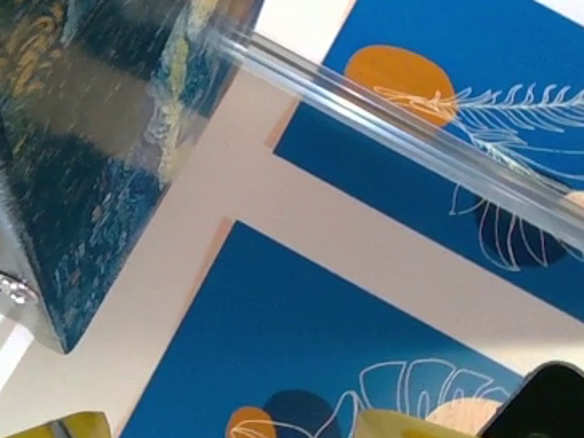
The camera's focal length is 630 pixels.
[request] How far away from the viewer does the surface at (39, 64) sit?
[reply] Approx. 0.085m
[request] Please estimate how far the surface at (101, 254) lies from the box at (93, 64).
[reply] Approx. 0.116m
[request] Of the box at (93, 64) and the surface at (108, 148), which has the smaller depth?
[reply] The box at (93, 64)
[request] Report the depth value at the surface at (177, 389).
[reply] Approx. 0.726m
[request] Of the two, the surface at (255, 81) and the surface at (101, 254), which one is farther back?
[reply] The surface at (255, 81)
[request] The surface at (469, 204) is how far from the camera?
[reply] Approx. 0.924m
